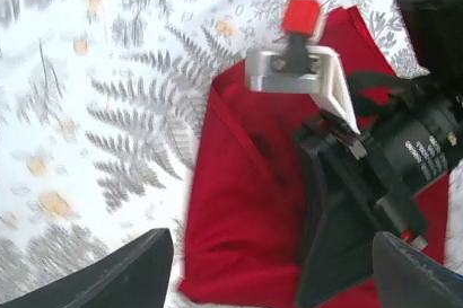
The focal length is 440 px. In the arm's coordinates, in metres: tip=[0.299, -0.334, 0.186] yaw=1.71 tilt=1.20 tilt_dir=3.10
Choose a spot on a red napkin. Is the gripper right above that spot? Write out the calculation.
Red napkin: pixel (246, 207)
Where the gripper would land: (167, 277)
Offset right in the picture ~ 0.053 m
Offset up in the picture ~ 0.052 m
Picture right, in the arm's axes = (cos(yaw), sin(yaw)) = (cos(1.71), sin(1.71)) = (-0.139, 0.990)
Picture up, in the arm's axes = (-sin(yaw), cos(yaw)) = (-0.990, -0.139)
Move = offset right * picture right + offset up * picture up = 0.053 * (-0.139, 0.990) + 0.052 * (-0.990, -0.139) = (-0.059, 0.045) m
New position = tip + move = (0.299, -0.334) + (-0.059, 0.045) = (0.240, -0.289) m
Distance to move = sqrt((-0.059)**2 + 0.045**2) = 0.074 m
Lined up (within 0.02 m)? 0.074 >= 0.02, so no
